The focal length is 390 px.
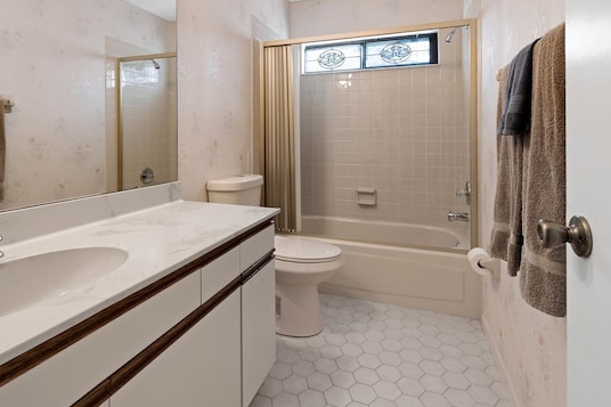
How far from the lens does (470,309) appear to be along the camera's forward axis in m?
2.40

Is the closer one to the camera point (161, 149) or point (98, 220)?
point (98, 220)

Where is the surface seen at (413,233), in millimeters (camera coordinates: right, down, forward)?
(839, 232, 3057)

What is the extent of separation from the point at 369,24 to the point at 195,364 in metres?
3.04

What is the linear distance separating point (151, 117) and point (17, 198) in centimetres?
72

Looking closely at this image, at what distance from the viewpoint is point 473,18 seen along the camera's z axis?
92.9 inches

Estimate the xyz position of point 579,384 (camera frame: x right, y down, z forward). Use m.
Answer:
(0.45, 0.30, 0.66)

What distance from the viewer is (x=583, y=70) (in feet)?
2.09

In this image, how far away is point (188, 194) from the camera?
6.54ft

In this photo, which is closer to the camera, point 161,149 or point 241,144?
point 161,149

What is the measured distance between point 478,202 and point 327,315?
1.14 m

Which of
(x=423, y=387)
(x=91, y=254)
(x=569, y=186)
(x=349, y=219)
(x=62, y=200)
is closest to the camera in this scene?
(x=569, y=186)

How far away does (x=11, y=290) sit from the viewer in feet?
2.89

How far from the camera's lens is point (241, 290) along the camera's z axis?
1.29 metres

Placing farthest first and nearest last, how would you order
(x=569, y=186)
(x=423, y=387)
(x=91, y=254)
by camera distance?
(x=423, y=387) > (x=91, y=254) > (x=569, y=186)

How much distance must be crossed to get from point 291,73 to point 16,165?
2.04 meters

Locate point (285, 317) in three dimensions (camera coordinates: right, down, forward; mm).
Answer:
(-113, 634, 2140)

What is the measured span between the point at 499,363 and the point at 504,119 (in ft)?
4.16

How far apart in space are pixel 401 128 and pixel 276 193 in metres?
1.08

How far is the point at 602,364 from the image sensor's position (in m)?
0.57

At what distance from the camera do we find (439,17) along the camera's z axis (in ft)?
10.1

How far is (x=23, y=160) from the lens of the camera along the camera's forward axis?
43.5 inches
